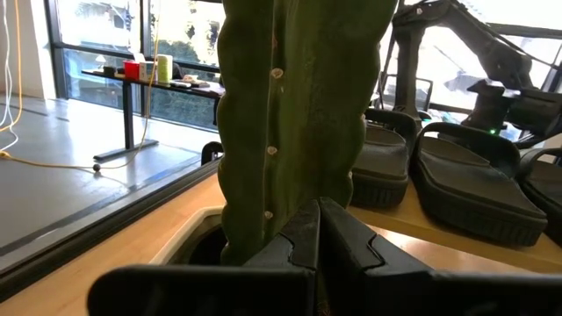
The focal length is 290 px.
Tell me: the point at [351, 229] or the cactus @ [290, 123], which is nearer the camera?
point at [351, 229]

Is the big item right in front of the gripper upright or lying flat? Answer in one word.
Upright

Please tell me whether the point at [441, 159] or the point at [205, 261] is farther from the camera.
point at [441, 159]

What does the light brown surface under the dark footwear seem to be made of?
Wood

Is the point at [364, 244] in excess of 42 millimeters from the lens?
yep

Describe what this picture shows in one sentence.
A black gripper is in front of a tall green cactus-like object, with dark slip-on footwear on a light brown surface, a black robot arm behind it and large windows in the background.

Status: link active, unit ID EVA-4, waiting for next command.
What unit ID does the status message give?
EVA-4

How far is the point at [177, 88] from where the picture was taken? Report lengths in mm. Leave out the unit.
2163

